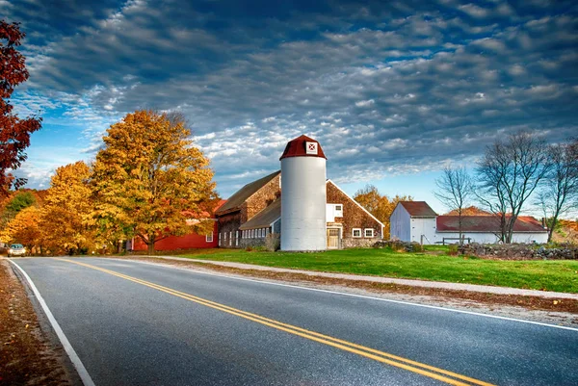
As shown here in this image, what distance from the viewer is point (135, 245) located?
57812 millimetres

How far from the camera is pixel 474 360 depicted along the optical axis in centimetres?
652

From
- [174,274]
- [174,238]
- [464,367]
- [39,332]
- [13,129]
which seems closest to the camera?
[464,367]

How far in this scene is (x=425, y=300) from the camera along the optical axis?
40.6ft

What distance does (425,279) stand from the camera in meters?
17.3

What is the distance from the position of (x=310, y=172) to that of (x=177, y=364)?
107ft

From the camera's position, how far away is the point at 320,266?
80.1ft

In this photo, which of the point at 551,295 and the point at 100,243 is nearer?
the point at 551,295

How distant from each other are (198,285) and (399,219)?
5697cm

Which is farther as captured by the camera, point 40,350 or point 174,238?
point 174,238

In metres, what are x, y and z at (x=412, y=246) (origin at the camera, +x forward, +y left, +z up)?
(36.91, -9.63, -4.20)

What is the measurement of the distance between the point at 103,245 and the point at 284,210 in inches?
797

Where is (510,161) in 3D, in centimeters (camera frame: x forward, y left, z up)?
(5338, -2487, 358)

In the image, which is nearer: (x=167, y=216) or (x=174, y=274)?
(x=174, y=274)

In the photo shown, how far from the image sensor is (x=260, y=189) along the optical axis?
53875mm

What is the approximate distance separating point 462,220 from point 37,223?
188 feet

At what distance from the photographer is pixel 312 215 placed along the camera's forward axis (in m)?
38.6

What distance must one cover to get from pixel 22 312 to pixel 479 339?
10150mm

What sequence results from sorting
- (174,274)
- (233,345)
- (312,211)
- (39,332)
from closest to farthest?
(233,345) < (39,332) < (174,274) < (312,211)

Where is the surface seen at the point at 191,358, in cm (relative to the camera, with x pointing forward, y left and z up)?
(686, 141, -239)

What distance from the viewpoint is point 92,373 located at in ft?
20.6

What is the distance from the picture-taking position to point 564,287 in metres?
14.4

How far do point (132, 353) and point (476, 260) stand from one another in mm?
22061
